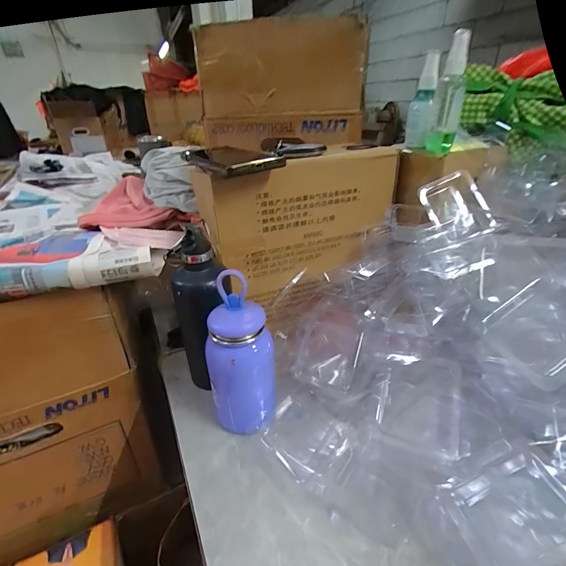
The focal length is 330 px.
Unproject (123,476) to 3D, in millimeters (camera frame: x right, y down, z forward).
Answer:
(-298, 361, 619)

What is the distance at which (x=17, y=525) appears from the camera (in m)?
0.539

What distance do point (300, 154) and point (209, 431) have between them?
0.373 m

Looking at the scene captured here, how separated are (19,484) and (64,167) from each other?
1086 millimetres

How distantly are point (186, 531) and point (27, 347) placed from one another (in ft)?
1.238

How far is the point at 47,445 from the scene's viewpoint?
49.6cm

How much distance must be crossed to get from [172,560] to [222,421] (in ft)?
1.024

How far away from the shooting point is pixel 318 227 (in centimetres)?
48.6

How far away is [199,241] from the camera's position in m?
0.382

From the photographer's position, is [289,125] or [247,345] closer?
[247,345]

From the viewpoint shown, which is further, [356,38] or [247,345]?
[356,38]

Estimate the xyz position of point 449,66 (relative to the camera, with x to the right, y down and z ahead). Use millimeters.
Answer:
(212, -275, 423)

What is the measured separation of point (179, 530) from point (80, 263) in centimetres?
44.8

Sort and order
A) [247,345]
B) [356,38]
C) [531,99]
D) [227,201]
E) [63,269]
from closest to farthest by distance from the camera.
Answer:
[247,345]
[63,269]
[227,201]
[531,99]
[356,38]

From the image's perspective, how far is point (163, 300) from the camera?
62.8cm

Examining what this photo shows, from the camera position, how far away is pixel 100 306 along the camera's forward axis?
17.71 inches

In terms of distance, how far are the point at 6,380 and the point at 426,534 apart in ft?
1.675

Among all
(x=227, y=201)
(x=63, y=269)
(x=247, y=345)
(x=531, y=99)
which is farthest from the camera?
(x=531, y=99)

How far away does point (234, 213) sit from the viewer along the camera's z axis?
436 mm

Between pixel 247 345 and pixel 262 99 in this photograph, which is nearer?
pixel 247 345

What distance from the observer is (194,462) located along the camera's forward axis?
1.190 feet

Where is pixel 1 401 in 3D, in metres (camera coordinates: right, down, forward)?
(-0.366, 0.154, 0.432)

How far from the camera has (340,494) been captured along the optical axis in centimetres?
32.2
